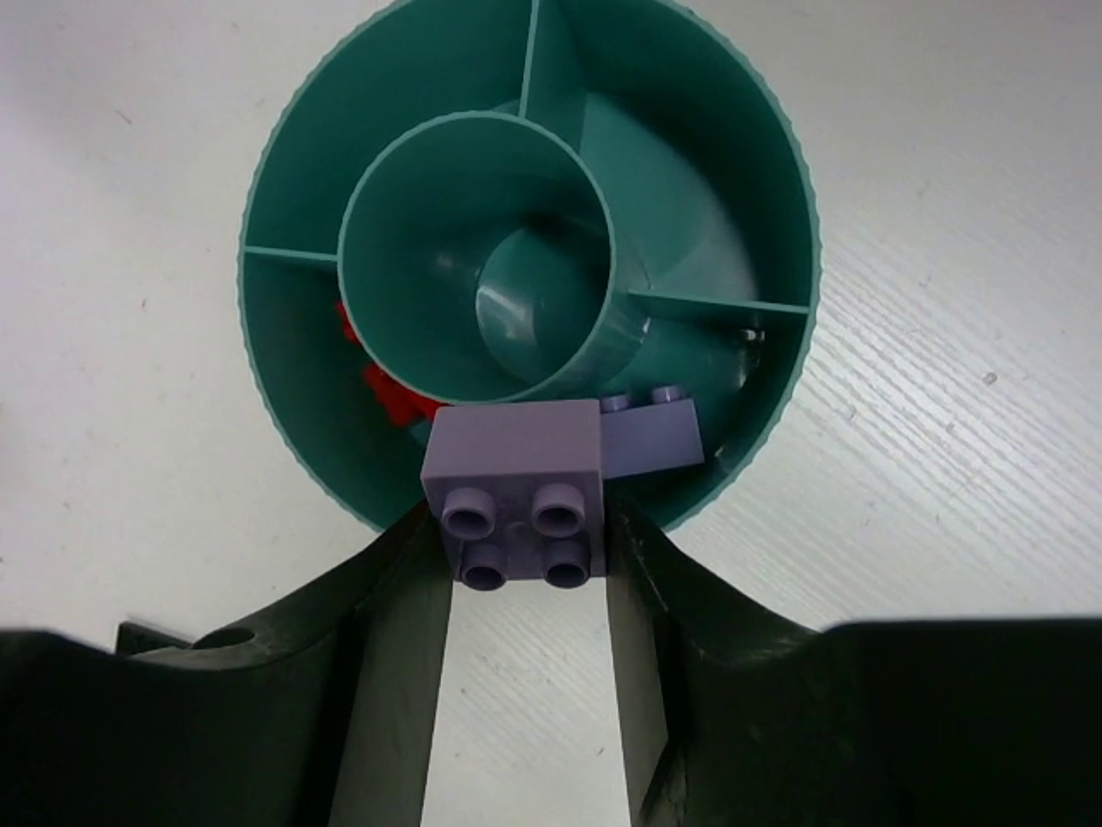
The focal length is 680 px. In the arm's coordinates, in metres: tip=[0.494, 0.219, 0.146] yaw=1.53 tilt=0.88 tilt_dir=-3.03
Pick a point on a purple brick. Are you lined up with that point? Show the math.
Purple brick: at (510, 472)
Where the gripper would land, going straight down: (530, 506)
Offset right in the picture ≈ 0.003 m
Offset up in the picture ≈ 0.010 m
Picture right, in the arm's axes = (cos(yaw), sin(yaw)) = (cos(1.53), sin(1.53)) = (0.041, 0.999)
Picture up, in the arm's axes = (-sin(yaw), cos(yaw)) = (-0.999, 0.041)
Move = offset right × picture right + offset up × picture up = 0.003 × (0.041, 0.999) + 0.010 × (-0.999, 0.041) = (-0.010, 0.003) m
Target = tip + move = (0.494, 0.219) + (-0.010, 0.003) = (0.484, 0.222) m
Length of the move = √((-0.010)² + 0.003²) = 0.010 m
Lined up (within 0.02 m)? 0.010 < 0.02, so yes
